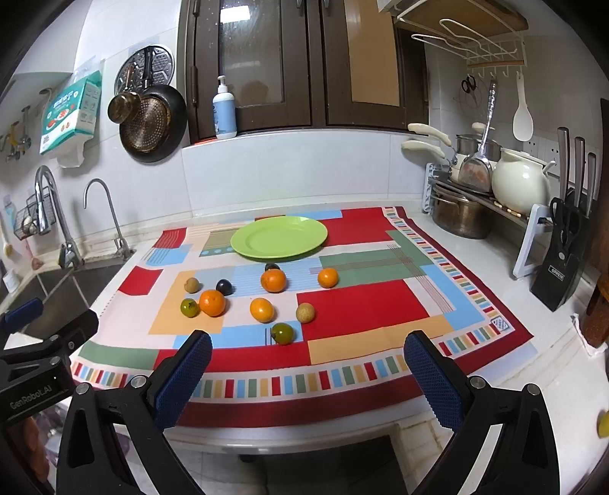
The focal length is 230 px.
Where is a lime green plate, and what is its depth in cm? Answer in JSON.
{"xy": [273, 238], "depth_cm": 53.7}
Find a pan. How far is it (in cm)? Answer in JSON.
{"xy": [155, 131], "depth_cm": 43.3}
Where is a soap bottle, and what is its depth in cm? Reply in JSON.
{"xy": [225, 122], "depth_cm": 50.3}
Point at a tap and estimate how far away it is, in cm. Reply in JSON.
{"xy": [123, 249], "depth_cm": 51.6}
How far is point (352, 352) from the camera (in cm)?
26.2
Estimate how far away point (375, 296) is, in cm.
35.1
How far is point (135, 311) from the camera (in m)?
0.33
